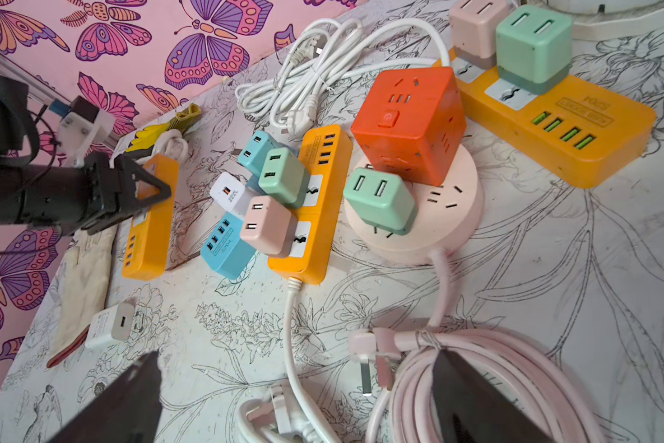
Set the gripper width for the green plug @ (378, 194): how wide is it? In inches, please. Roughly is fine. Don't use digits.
Two inches.

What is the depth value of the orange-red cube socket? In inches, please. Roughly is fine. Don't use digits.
Eight inches.

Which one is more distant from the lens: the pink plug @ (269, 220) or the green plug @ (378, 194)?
The pink plug.

